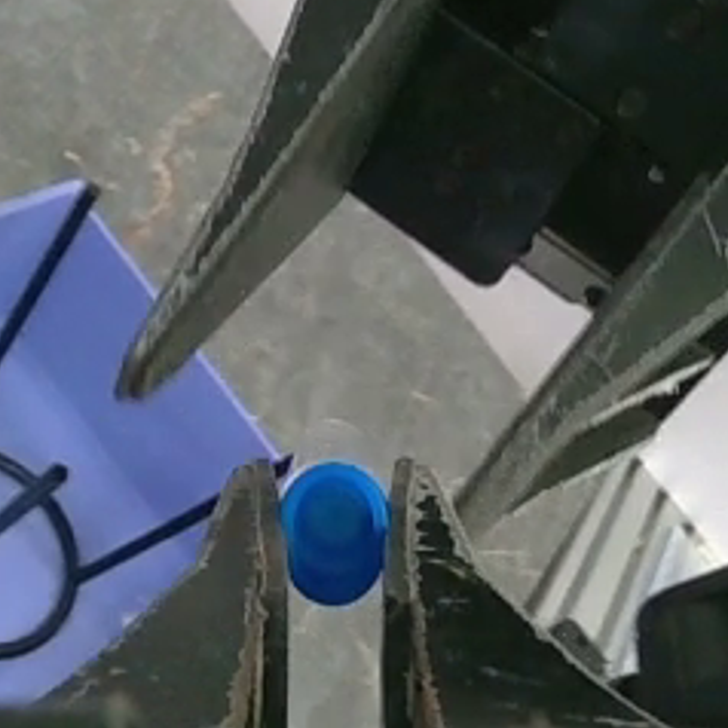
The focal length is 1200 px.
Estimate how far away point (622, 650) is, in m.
0.690
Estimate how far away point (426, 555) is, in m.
0.111
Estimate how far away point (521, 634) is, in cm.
9.3
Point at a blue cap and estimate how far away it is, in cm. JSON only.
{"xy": [331, 509], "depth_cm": 13.3}
